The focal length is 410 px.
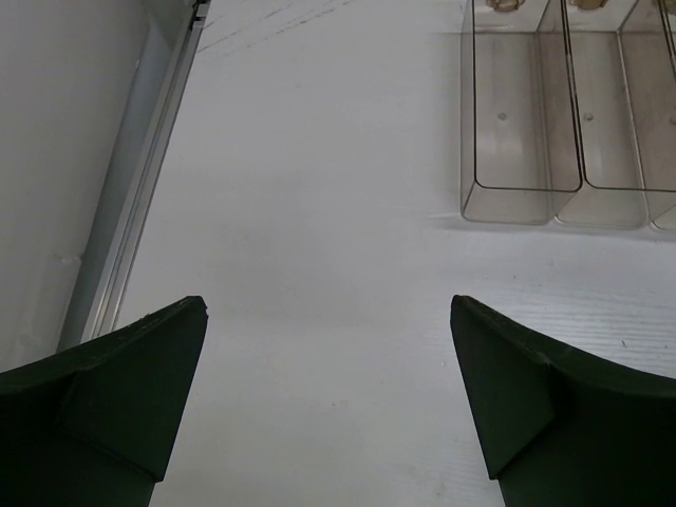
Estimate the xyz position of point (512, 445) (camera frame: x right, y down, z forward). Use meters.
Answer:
(0.041, 0.044, 0.097)

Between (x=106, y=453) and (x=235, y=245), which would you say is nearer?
(x=106, y=453)

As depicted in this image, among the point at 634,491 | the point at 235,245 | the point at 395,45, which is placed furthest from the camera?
the point at 395,45

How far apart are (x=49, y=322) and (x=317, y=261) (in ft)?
0.872

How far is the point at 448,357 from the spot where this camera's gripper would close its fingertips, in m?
0.203

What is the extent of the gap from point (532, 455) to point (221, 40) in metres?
0.504

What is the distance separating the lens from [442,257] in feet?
1.148

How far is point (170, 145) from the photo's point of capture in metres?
0.417

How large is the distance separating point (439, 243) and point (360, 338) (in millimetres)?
106

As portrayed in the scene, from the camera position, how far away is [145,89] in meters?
0.489

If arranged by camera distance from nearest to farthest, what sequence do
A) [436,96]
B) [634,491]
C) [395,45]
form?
[634,491] < [436,96] < [395,45]

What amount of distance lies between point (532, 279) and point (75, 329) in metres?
0.428

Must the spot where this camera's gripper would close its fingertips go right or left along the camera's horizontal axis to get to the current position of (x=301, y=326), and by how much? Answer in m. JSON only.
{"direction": "left", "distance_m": 0.026}

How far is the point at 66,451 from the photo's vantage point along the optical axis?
7.6 cm

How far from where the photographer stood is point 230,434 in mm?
316

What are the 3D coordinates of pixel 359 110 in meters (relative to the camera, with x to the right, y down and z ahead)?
(0.019, -0.149, 0.411)

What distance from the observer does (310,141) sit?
0.403 metres

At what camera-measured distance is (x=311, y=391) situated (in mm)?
322

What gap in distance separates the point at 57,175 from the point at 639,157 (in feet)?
1.757

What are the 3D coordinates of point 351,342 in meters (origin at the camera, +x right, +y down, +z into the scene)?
(0.008, 0.067, 0.332)

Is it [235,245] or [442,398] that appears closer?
[442,398]

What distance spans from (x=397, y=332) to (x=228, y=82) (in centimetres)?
31.6

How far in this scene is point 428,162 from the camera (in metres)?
0.383

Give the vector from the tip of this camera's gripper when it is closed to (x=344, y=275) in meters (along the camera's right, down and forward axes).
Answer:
(0.009, -0.003, 0.203)

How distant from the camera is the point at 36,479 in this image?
0.070m

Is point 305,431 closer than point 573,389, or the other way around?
point 573,389

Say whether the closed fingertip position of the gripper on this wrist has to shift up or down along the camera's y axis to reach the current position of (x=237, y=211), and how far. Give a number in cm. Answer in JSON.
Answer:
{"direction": "up", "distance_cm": 6.1}
